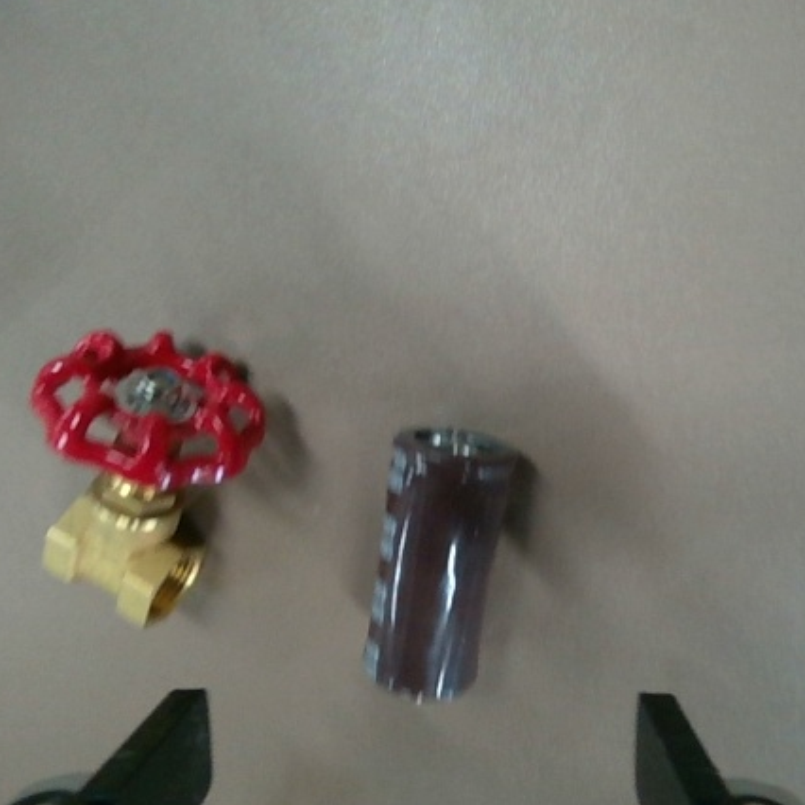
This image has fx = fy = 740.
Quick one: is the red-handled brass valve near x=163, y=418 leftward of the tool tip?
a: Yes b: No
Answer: a
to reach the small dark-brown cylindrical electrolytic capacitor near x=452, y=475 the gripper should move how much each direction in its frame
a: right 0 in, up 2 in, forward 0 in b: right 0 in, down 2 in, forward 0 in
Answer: a
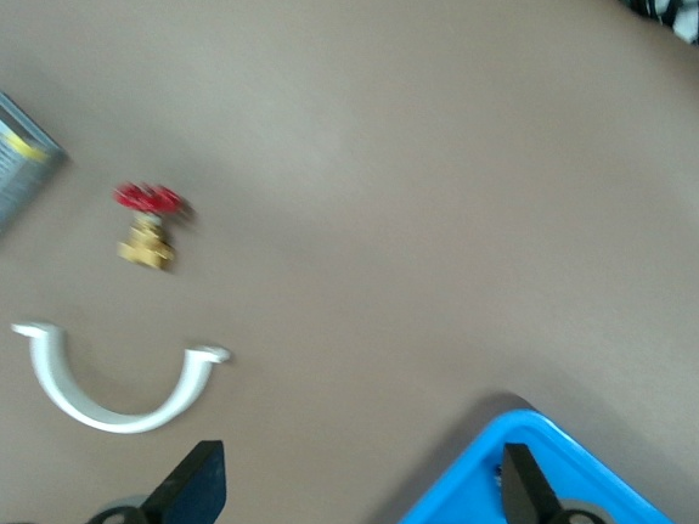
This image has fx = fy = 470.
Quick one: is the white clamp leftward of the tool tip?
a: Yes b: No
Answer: a
